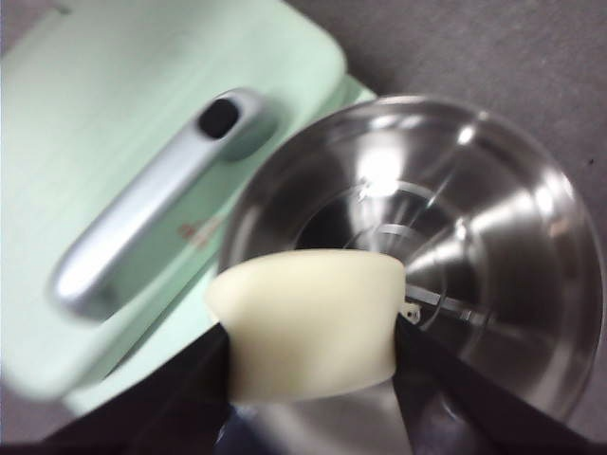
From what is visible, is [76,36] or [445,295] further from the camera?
[76,36]

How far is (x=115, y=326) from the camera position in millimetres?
226

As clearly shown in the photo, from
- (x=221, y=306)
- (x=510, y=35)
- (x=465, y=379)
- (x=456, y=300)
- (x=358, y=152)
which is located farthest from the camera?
(x=510, y=35)

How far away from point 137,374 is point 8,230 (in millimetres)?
107

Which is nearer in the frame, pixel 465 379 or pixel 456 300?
pixel 465 379

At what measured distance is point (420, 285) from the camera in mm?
217

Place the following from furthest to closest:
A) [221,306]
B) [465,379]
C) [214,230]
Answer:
1. [214,230]
2. [221,306]
3. [465,379]

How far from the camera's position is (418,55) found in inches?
13.48

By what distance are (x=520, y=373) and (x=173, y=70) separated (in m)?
0.239

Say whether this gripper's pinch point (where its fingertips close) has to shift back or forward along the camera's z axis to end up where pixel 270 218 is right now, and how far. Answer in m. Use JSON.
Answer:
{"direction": "forward", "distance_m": 0.071}

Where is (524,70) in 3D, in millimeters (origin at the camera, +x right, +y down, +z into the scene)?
(167, -122, 338)

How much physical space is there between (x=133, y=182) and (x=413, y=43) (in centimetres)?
25.4

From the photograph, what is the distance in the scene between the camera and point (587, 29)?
13.46 inches

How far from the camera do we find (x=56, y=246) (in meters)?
0.231

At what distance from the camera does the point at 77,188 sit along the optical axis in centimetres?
23.7

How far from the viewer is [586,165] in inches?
12.68

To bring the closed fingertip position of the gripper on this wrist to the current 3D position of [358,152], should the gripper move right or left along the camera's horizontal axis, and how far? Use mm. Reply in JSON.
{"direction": "right", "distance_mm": 21}

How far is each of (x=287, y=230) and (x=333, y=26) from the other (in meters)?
0.221

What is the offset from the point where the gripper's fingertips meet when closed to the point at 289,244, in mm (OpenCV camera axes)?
(-12, -21, 89)

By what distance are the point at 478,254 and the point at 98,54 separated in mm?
242

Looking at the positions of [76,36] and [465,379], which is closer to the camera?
[465,379]

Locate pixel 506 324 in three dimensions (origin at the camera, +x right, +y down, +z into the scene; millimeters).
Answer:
(92, 47, 202)

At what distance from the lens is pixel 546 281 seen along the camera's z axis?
186 millimetres

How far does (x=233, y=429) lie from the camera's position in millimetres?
243

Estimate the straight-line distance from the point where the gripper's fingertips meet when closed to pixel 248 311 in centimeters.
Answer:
2.5

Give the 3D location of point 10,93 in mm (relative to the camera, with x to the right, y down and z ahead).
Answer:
(-177, -78, 252)

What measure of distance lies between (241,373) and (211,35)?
21.3 cm
